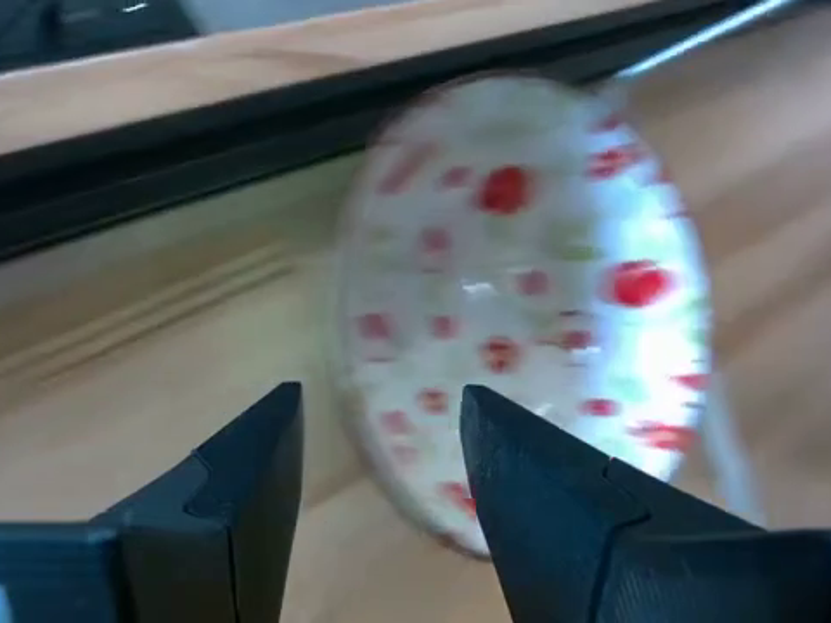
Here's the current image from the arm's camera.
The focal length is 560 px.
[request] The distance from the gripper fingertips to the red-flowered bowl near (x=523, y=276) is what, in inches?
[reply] 3.7 in
